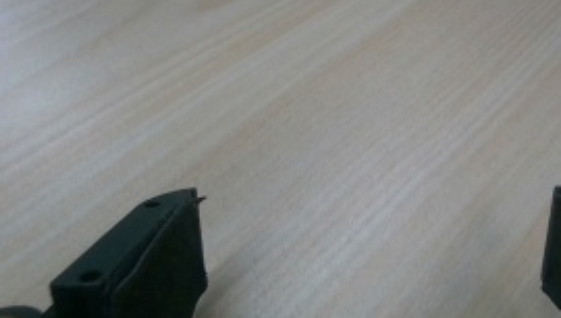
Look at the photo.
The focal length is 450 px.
### What's the camera's distance to pixel (283, 165)? Measure in inches. Just the number.
5.2

### What depth does the camera see pixel (246, 283) at? Measure in inches. Just the number.
4.4

### Measure how far pixel (206, 194) and pixel (246, 283) are from each other. Measure in inches. Just the number.
1.1

### Give the depth of pixel (343, 204) relative to the camera. Measure in inches. Just the number.
4.8

### Which one is more distant from the lens: pixel (271, 115) or pixel (308, 219)?
pixel (271, 115)

### how far away is pixel (206, 194) from the camera in this shot
Measure in inches. Just the number.
5.0

